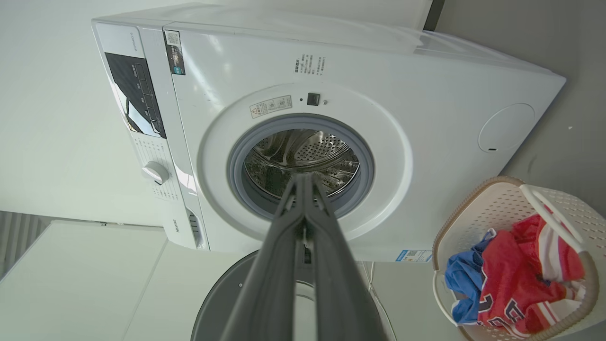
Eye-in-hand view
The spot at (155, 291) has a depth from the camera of 121.2 centimetres.
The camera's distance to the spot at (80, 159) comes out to 125.5 centimetres.
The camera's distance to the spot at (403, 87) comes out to 40.0 centimetres.
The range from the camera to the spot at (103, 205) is 148.5 centimetres.
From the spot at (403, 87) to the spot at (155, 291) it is 147.6 centimetres.
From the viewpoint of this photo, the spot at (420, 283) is 85.2 centimetres away.
